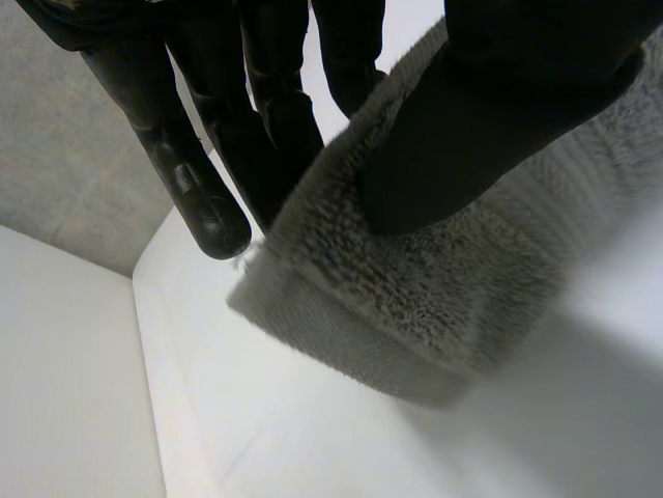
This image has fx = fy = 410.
### Point 7,365 vs point 606,467: how much deeper into the scene is the first?
0.227 meters

### camera distance: point 457,438 less than point 285,467?
yes

### Between point 35,420 and point 585,382, which is nearer the lens?
point 585,382

### How far away does point 323,440 sit from the point where this was shot?
0.307 meters

